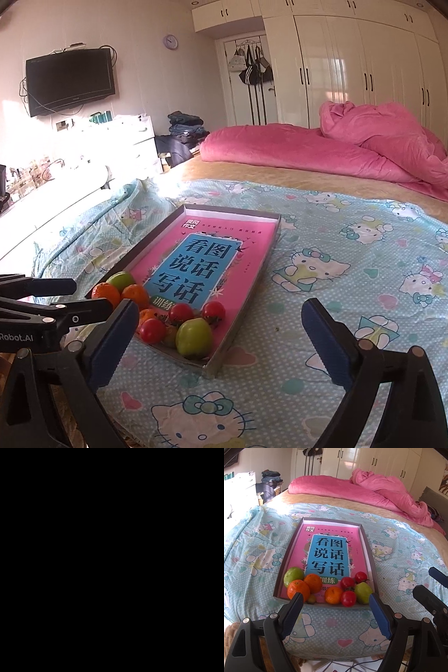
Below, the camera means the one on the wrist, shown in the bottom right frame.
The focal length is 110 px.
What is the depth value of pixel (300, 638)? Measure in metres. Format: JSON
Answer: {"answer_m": 0.163}
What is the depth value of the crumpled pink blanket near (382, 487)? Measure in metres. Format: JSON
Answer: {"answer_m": 0.723}
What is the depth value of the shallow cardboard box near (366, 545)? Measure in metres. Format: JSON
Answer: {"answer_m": 0.322}
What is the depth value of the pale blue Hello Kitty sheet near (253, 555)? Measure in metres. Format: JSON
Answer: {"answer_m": 0.255}
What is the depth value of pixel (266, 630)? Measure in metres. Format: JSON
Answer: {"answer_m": 0.050}
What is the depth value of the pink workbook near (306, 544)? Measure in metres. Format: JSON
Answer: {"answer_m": 0.313}
